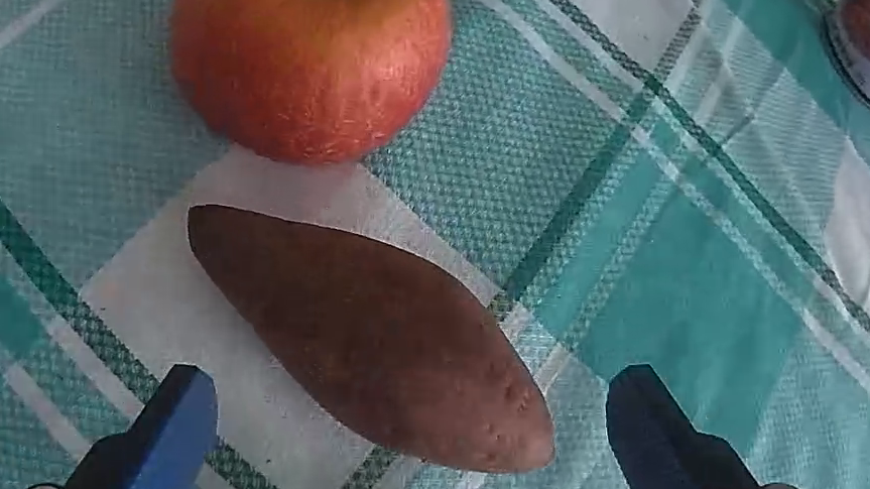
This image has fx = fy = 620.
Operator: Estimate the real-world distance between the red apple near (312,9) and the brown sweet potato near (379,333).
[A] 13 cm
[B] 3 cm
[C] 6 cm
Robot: C
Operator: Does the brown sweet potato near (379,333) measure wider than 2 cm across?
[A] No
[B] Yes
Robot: B
